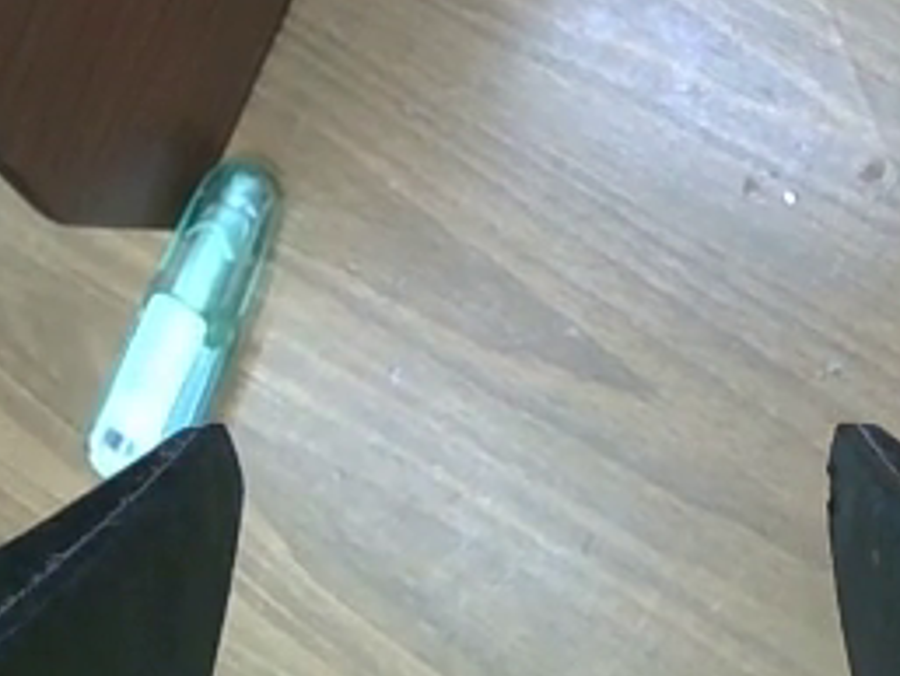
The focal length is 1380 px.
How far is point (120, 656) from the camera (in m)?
0.11
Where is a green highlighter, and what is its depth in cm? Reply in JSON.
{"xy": [166, 383], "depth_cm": 33.7}
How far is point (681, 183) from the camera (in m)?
0.31
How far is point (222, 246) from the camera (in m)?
0.34
